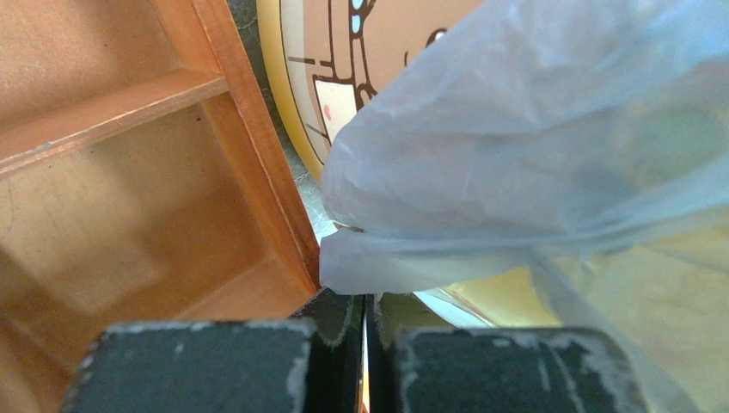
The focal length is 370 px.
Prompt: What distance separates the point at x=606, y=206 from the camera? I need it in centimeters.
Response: Approx. 8.2cm.

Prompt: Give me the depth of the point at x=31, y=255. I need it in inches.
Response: Approx. 4.4in.

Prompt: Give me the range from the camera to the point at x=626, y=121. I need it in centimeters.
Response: Approx. 7.5cm.

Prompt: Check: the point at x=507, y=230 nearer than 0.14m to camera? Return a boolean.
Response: True

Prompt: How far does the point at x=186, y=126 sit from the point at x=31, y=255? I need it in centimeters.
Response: Approx. 6.0cm.

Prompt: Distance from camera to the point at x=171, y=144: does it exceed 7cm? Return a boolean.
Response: True

